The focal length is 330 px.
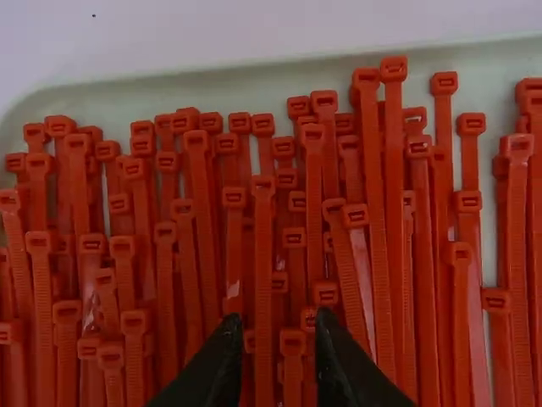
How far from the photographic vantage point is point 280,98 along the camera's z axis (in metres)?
0.137

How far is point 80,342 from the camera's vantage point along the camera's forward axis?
0.395 feet

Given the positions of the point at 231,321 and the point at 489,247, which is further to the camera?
the point at 489,247

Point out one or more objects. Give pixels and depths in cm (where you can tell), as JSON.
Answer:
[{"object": "ties", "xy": [255, 213]}, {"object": "tray", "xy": [212, 85], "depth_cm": 13.8}]

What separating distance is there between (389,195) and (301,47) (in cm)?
7.5

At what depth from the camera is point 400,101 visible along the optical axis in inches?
4.72

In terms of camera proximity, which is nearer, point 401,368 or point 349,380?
point 349,380

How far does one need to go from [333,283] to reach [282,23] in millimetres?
112

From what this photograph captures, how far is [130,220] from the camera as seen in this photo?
5.17 inches

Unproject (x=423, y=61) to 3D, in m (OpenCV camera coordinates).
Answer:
(0.058, -0.058, 0.131)

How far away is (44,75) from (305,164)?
12.9cm

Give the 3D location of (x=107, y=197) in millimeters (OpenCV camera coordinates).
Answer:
(-69, -4, 133)

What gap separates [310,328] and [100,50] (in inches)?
5.99

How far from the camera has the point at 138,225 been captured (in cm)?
12.9

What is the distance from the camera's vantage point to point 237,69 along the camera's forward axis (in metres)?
0.134

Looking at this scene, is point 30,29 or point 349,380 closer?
point 349,380

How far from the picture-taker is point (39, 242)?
12.5 centimetres

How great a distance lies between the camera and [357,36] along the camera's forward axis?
0.140 meters
